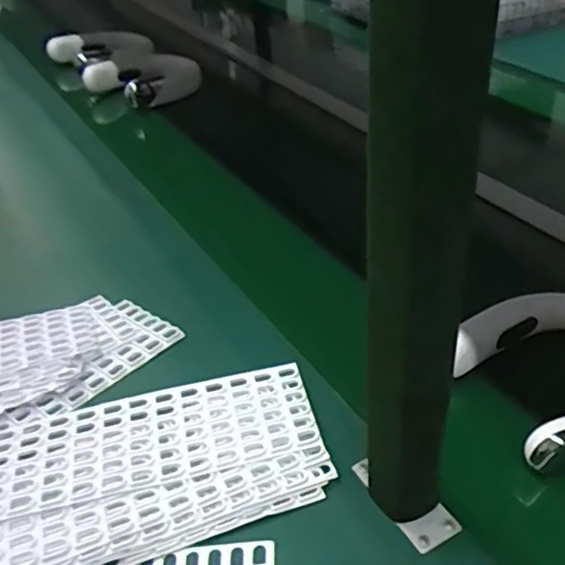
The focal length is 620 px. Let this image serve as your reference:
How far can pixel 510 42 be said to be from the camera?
1393mm

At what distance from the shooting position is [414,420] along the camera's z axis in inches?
16.87

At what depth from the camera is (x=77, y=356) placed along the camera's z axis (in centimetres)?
64.2

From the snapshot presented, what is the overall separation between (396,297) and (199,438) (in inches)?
9.90

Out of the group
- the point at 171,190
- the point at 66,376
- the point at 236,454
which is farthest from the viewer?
the point at 171,190

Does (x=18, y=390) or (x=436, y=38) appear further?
(x=18, y=390)

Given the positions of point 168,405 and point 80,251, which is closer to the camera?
point 168,405

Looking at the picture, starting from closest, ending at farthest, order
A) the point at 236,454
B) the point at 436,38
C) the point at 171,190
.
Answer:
1. the point at 436,38
2. the point at 236,454
3. the point at 171,190

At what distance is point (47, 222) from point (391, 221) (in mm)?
1417

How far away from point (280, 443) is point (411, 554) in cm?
14.3

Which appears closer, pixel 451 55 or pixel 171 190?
pixel 451 55

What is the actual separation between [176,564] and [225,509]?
53mm

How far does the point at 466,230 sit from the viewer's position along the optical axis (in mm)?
344

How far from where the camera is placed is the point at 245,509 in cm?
48.4

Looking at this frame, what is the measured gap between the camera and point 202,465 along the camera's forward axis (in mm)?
515

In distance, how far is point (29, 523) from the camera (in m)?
0.49

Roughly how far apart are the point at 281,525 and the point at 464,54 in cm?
36.0

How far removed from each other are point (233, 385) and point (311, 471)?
0.399 feet

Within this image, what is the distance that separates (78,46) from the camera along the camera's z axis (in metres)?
1.59

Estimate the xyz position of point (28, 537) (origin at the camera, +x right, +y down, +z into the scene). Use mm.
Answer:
(-191, 195, 480)

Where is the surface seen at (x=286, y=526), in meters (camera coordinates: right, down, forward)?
(0.003, 0.193, 0.474)

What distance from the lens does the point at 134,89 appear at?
127.2 centimetres

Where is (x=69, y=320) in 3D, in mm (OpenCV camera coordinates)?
(-226, 44, 700)
